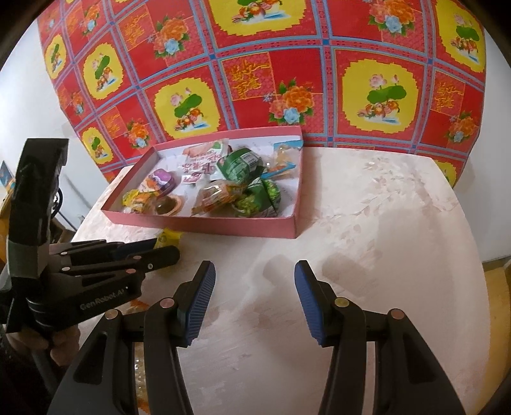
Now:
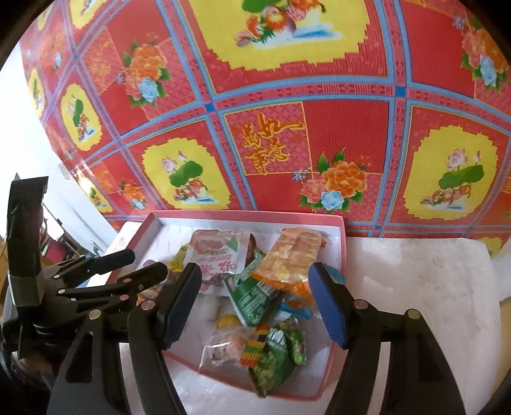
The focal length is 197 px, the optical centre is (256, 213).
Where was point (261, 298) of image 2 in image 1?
[243, 165]
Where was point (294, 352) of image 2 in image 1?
[268, 188]
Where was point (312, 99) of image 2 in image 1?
[274, 50]
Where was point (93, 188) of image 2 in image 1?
[97, 138]
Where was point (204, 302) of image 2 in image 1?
[198, 184]
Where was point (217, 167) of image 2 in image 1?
[212, 96]
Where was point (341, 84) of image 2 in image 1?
[290, 40]
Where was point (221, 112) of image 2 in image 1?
[219, 59]
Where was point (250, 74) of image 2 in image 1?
[239, 38]
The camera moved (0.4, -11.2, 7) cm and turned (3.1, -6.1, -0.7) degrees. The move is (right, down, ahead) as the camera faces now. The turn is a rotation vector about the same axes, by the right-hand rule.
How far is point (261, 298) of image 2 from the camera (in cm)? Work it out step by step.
Match in image 1: (243, 165)
Lens distortion: too large to triangulate
Estimated depth ~ 14.8 cm
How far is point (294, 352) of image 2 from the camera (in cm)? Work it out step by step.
Match in image 1: (268, 188)
Lens distortion: too large to triangulate
Estimated depth ~ 11.3 cm
